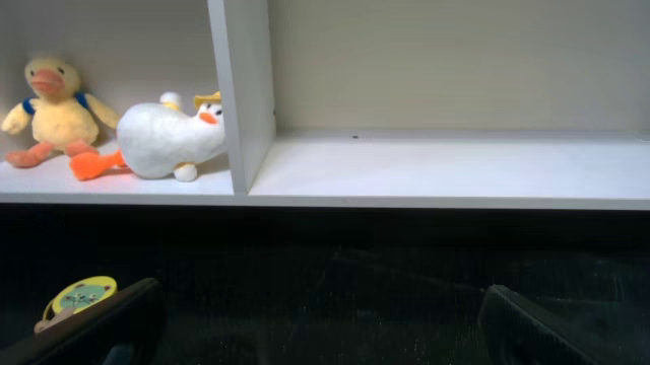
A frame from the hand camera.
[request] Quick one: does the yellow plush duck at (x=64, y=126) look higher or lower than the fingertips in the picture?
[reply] higher
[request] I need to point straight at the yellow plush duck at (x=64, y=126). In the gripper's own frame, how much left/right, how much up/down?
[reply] 313 millimeters left, 49 millimeters down
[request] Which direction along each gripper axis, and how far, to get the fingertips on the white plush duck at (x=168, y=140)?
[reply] 158 millimeters left, 42 millimeters down, 234 millimeters forward
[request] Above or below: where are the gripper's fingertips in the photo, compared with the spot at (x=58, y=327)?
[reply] above
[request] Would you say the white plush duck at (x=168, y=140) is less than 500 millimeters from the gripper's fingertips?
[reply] yes
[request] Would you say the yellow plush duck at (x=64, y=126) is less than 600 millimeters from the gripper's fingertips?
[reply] yes
